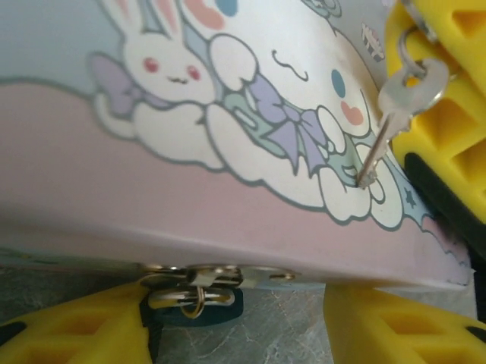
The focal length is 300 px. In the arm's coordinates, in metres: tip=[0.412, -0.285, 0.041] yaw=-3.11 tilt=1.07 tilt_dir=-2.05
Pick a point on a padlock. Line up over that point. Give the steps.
Padlock: pixel (194, 298)
Going straight down, the gripper lands at: (243, 293)
Offset right in the image ≈ -0.023 m
Offset up in the image ≈ -0.002 m
Image right, in the arm's axes = (cos(yaw), sin(yaw)) = (cos(-3.11), sin(-3.11)) = (-1.000, -0.032)
Image up, in the arm's axes = (-sin(yaw), cos(yaw)) = (0.032, -1.000)
Move = offset right · image right + offset up · image up = -0.023 · (-1.000, -0.032) + (-0.002) · (0.032, -1.000) = (0.023, 0.003) m
New position = tip + move = (0.412, -0.285) + (0.023, 0.003) = (0.435, -0.282) m
Distance to move = √(0.023² + 0.003²) = 0.023 m
Lined up to begin with (within 0.02 m)? 0.023 ≥ 0.02, so no
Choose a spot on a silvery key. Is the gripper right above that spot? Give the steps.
Silvery key: pixel (410, 91)
Going straight down, the gripper lands at: (243, 293)
Offset right in the image ≈ -0.002 m
Offset up in the image ≈ 0.039 m
Image right, in the arm's axes = (cos(yaw), sin(yaw)) = (cos(-3.11), sin(-3.11)) = (-1.000, -0.032)
Image up, in the arm's axes = (-sin(yaw), cos(yaw)) = (0.032, -1.000)
Move = offset right · image right + offset up · image up = -0.002 · (-1.000, -0.032) + 0.039 · (0.032, -1.000) = (0.003, -0.039) m
New position = tip + move = (0.412, -0.285) + (0.003, -0.039) = (0.415, -0.324) m
Distance to move = √(0.003² + (-0.039)²) = 0.039 m
Lined up (within 0.02 m)? 0.039 ≥ 0.02, so no
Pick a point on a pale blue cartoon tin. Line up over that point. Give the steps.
Pale blue cartoon tin: pixel (228, 114)
Going straight down, the gripper lands at: (243, 293)
Offset right in the image ≈ -0.041 m
Offset up in the image ≈ 0.023 m
Image right, in the arm's axes = (cos(yaw), sin(yaw)) = (cos(-3.11), sin(-3.11)) = (-1.000, -0.032)
Image up, in the arm's axes = (-sin(yaw), cos(yaw)) = (0.032, -1.000)
Move = offset right · image right + offset up · image up = -0.041 · (-1.000, -0.032) + 0.023 · (0.032, -1.000) = (0.042, -0.022) m
New position = tip + move = (0.412, -0.285) + (0.042, -0.022) = (0.454, -0.307) m
Distance to move = √(0.042² + (-0.022)²) = 0.047 m
Lined up to begin with (within 0.02 m)? 0.047 ≥ 0.02, so no
